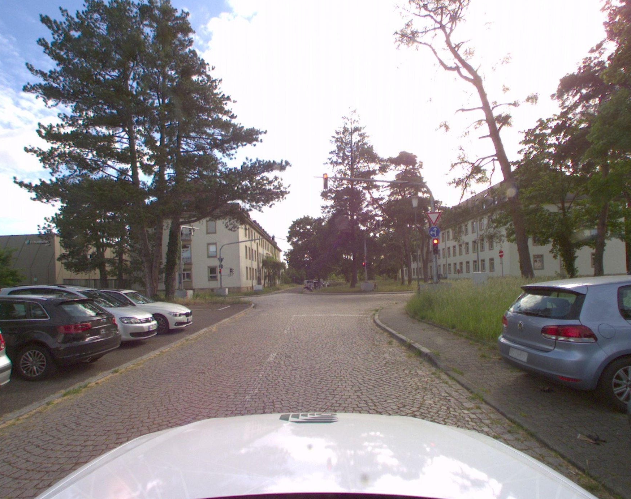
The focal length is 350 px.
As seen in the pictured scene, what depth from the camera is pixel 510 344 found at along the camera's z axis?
4855 mm

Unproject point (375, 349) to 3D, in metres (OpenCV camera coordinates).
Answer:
(1.31, 2.19, 7.66)

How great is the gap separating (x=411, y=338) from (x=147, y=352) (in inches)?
252

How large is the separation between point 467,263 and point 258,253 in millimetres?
40340

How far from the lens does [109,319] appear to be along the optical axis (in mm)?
6676

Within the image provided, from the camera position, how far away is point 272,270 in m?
71.8

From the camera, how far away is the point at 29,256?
52.1m

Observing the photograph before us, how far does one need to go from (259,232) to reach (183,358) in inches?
2566

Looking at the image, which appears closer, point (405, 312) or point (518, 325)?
point (518, 325)

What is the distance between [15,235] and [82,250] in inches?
775

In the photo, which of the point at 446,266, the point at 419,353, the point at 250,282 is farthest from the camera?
the point at 446,266

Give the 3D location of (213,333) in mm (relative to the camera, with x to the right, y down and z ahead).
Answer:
(-3420, 2758, 11393)

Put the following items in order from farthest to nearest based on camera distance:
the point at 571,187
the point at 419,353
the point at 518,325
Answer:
the point at 571,187
the point at 419,353
the point at 518,325

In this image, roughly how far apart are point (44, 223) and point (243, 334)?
21.5 metres

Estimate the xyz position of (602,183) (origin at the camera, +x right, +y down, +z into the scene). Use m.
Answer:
(15.73, -3.53, 20.23)

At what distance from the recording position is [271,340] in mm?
9010

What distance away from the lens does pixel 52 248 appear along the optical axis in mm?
52232

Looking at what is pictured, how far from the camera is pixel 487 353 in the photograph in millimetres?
6454

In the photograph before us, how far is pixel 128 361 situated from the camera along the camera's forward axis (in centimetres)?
741

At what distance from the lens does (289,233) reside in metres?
60.1

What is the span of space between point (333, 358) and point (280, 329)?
15.4 feet

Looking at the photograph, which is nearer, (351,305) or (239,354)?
(239,354)

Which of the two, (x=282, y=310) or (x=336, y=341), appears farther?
(x=282, y=310)
